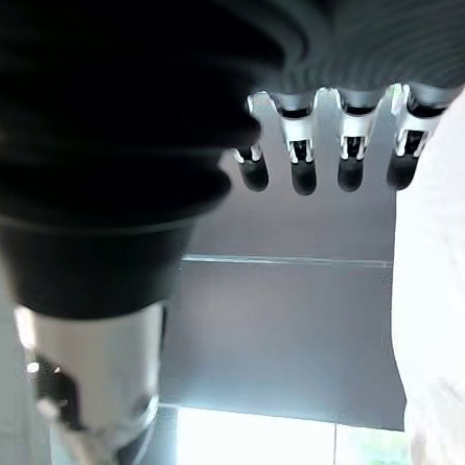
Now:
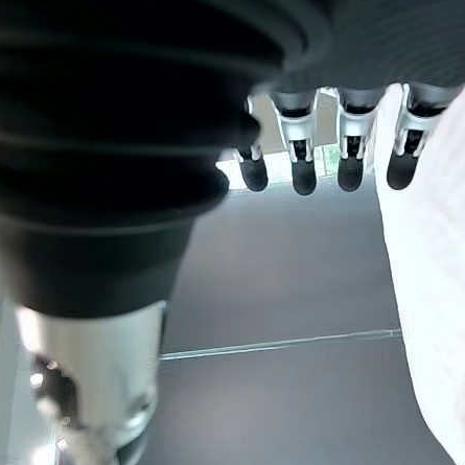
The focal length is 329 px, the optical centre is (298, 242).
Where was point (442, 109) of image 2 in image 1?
on the gripper
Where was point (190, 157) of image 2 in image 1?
on the gripper
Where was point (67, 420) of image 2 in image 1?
on the gripper
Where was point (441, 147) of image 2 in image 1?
[443, 182]
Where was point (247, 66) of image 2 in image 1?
on the gripper
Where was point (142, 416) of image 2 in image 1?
on the gripper
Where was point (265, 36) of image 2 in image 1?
on the gripper
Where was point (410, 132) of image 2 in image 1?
on the gripper
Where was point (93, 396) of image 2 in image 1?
on the gripper
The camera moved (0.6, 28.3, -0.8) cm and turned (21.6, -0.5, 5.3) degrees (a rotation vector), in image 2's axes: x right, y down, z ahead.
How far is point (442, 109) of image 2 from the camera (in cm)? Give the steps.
Same point in image 1: it moves with the camera, so can't triangulate
Estimated depth ≈ 12.8 cm
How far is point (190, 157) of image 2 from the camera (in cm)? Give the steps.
Same point in image 1: it moves with the camera, so can't triangulate
Estimated depth ≈ 7.1 cm
